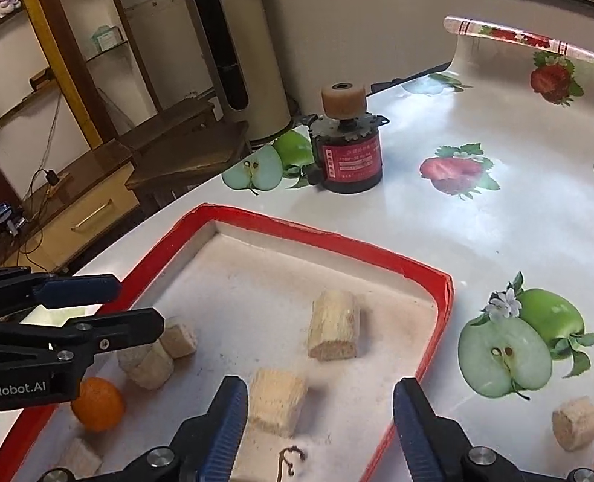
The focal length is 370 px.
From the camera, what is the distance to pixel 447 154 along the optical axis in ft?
1.097

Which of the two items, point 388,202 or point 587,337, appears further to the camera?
point 388,202

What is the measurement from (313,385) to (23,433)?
21.1cm

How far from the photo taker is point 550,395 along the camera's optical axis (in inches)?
6.17

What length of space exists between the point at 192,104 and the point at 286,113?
0.685 m

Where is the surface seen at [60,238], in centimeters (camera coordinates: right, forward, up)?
(-110.2, 148.8, 4.5)

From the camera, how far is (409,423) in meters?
0.093

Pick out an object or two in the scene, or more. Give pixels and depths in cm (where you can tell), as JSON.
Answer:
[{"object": "tan roller", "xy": [344, 105], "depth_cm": 26.8}, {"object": "red-rimmed tray", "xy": [419, 344]}, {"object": "loose chunk", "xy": [576, 424], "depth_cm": 12.3}]

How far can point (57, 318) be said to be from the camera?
0.265 metres

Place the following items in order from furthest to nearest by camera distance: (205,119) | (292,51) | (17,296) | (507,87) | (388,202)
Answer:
(292,51)
(205,119)
(507,87)
(388,202)
(17,296)

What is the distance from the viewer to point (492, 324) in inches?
7.85

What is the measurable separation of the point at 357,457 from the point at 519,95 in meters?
0.467

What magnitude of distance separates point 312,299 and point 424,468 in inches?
6.50

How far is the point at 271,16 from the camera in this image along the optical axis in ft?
5.937

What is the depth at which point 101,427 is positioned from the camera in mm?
185

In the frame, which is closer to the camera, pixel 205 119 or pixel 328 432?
pixel 328 432

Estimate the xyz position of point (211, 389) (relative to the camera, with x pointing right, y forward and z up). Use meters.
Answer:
(-0.053, 0.206, -0.087)

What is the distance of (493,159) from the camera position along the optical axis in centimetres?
31.7
